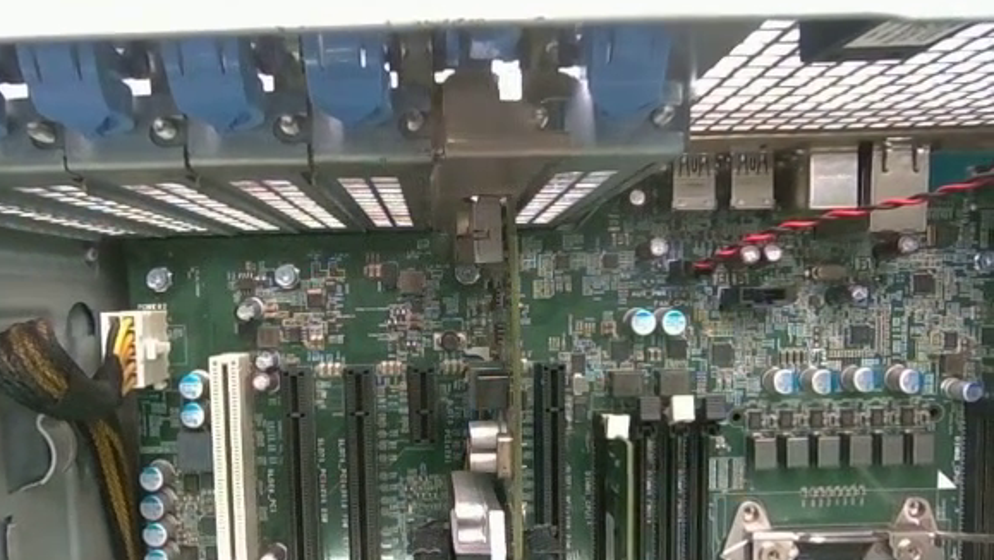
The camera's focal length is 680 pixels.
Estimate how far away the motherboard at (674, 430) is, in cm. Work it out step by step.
Real span ≈ 27.6 cm
Edge pixels: (140, 402), (968, 446)
Span in the image = √((968 − 140)² + (446 − 402)²) = 829 px
Depth = focal length × real span / span in the image = 680 × 27.6 / 829 = 22.6 cm
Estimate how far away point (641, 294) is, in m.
0.221
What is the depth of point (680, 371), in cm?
22.0
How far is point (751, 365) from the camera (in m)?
0.222
